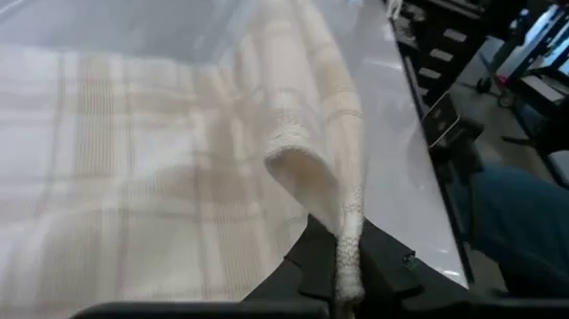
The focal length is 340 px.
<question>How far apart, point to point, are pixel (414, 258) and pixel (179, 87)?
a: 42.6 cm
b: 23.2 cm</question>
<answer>b</answer>
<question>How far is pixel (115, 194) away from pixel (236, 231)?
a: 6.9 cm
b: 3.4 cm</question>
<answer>a</answer>
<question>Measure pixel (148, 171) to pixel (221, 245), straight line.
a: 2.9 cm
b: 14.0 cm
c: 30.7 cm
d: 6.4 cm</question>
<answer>d</answer>
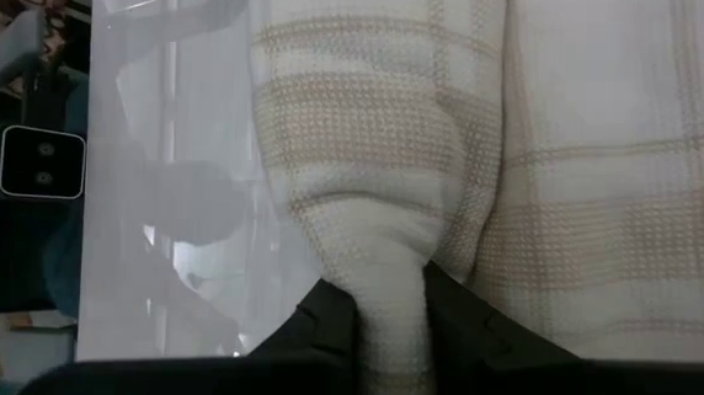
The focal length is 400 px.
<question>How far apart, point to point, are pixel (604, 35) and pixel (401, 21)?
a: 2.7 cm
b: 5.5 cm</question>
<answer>b</answer>
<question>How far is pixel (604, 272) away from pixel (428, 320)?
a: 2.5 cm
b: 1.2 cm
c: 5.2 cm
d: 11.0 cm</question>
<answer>c</answer>
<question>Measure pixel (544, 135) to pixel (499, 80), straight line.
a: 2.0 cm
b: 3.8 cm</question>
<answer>a</answer>
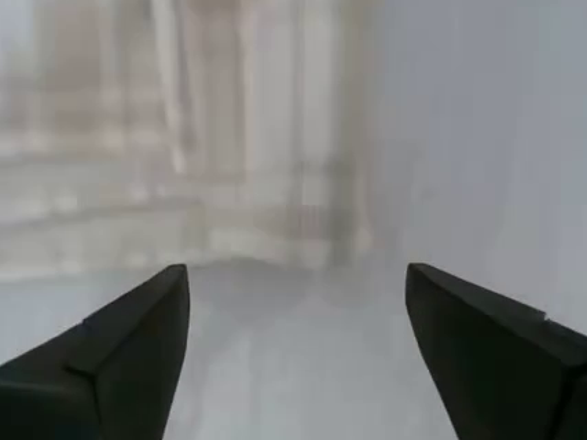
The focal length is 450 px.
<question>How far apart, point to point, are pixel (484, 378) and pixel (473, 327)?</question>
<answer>0.9 cm.</answer>
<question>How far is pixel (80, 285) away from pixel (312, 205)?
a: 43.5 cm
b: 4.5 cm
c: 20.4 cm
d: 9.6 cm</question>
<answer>d</answer>
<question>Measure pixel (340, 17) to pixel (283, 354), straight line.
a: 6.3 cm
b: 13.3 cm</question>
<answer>b</answer>
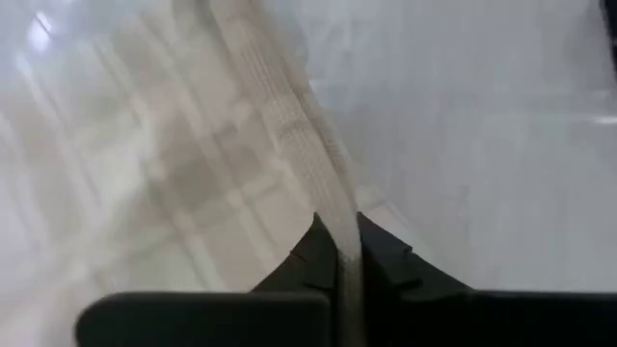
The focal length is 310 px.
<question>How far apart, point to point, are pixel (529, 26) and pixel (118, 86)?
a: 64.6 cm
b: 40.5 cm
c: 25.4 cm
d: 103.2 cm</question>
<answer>c</answer>
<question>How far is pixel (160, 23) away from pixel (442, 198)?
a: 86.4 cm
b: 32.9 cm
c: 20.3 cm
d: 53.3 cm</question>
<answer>c</answer>
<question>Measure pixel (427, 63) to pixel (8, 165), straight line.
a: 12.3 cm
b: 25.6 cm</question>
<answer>b</answer>
